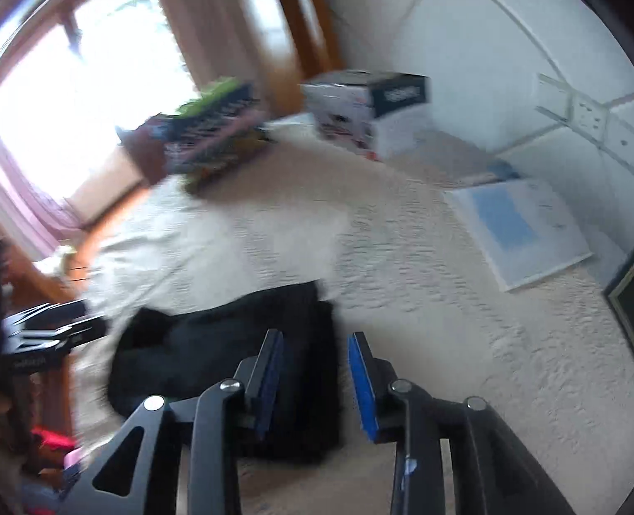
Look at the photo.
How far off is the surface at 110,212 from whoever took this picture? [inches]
107.3 inches
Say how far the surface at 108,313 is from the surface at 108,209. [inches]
144.7 inches
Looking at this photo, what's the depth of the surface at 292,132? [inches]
23.0 inches
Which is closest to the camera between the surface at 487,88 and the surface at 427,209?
the surface at 427,209
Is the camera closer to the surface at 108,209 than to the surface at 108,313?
no
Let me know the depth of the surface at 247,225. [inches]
14.7 inches
